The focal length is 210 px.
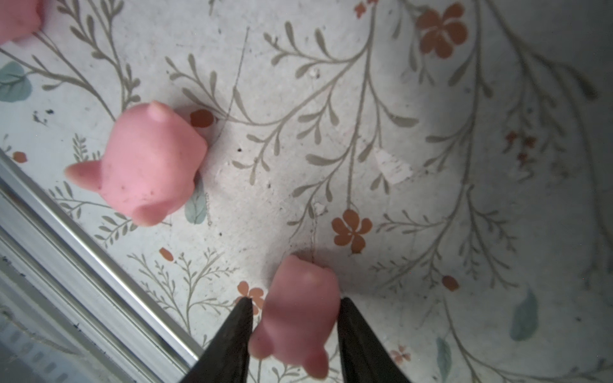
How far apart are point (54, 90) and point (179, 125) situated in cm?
7.5

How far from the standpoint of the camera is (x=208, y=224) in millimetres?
105

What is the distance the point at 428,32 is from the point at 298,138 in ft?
0.179

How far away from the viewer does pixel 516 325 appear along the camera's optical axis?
0.095 metres

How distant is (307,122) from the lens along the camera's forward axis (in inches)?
3.33

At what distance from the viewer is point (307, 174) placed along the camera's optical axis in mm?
90

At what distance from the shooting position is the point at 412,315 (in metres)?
0.102

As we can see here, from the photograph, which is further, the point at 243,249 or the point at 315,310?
the point at 243,249

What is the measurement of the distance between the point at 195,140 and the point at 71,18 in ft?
0.234

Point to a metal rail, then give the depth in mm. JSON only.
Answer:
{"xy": [83, 259], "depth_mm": 126}

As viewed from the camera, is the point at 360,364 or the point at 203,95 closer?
the point at 360,364

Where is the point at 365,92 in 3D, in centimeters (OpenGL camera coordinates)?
(2.6, 3.2, -7.9)

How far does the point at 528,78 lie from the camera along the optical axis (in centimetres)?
7.0

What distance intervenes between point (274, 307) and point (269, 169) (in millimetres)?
52

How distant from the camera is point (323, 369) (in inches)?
3.32

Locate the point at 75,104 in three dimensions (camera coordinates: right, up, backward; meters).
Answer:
(-0.100, 0.035, -0.098)

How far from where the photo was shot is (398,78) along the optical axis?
7.6 cm
